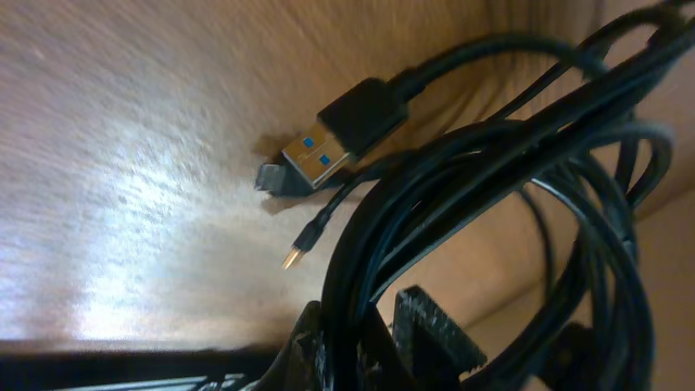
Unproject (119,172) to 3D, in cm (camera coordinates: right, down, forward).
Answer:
(-9.7, -1.0, 14.8)

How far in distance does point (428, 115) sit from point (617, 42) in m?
0.139

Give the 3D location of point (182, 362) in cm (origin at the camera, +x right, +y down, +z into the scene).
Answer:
(-14.1, 14.2, 29.9)

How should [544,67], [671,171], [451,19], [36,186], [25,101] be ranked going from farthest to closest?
[671,171], [544,67], [451,19], [36,186], [25,101]

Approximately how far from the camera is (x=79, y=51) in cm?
11.1

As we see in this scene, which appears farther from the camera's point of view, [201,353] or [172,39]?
[201,353]

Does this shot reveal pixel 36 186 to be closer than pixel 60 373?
Yes

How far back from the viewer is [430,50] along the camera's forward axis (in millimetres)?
170

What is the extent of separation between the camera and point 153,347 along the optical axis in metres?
0.269

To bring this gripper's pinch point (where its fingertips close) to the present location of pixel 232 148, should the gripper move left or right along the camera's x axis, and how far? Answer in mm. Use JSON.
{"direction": "left", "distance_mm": 53}

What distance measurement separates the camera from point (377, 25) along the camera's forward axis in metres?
0.148

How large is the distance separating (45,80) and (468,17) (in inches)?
6.69

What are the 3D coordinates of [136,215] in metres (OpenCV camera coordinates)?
(-0.102, 0.009, 0.169)

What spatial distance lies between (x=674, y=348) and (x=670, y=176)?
1.137ft

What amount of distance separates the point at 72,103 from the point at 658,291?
958 millimetres

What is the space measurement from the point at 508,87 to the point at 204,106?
178 millimetres

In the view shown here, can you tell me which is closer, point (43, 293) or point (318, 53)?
point (318, 53)

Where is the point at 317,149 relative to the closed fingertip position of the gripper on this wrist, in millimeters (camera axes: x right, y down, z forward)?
(-13, -56, 70)

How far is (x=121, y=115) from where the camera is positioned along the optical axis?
0.131m

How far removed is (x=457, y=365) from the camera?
212mm

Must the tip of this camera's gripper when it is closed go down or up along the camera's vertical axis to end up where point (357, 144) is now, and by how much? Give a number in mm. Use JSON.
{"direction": "up", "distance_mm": 57}

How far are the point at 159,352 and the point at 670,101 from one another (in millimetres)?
518

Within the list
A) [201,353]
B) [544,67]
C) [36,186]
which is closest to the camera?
[36,186]

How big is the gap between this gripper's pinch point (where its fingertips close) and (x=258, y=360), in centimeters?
33.0

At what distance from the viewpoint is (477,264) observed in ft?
1.581

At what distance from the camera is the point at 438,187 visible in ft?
0.305

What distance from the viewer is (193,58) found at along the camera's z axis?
0.127 meters
